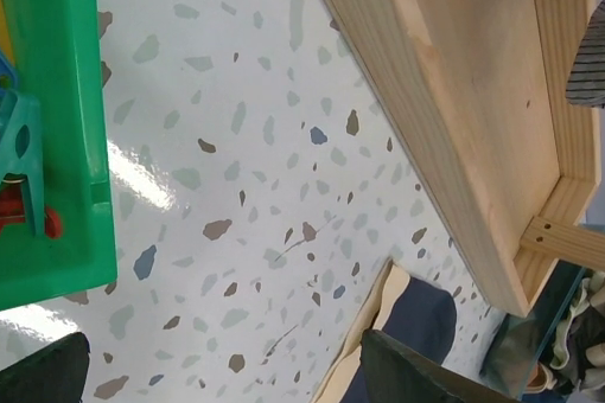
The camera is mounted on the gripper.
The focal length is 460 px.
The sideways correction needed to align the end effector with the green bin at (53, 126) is 2.4 inches to the left.
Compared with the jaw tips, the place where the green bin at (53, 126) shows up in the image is higher.
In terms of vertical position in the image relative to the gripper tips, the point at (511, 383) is further down.
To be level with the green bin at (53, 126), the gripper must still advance 2.4 inches.
